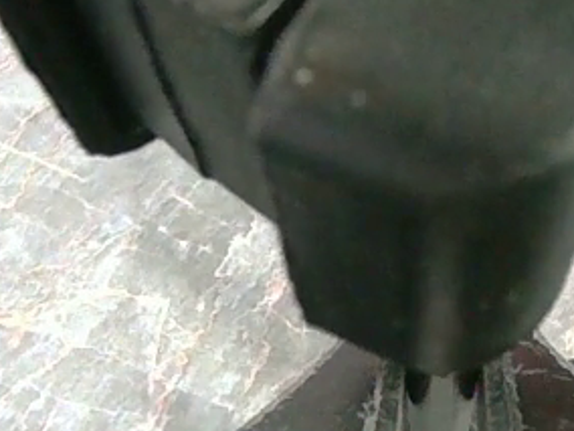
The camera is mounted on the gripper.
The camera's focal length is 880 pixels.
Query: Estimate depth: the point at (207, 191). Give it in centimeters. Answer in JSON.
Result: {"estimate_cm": 37.6}
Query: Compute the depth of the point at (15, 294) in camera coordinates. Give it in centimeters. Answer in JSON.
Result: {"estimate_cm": 35.1}
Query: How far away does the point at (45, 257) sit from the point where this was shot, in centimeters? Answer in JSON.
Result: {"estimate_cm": 35.8}
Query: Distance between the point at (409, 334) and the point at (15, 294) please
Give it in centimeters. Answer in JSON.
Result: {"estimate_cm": 30.8}
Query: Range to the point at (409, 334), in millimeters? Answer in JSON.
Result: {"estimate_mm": 63}
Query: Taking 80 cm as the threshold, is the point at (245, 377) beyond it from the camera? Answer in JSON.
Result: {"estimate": false}
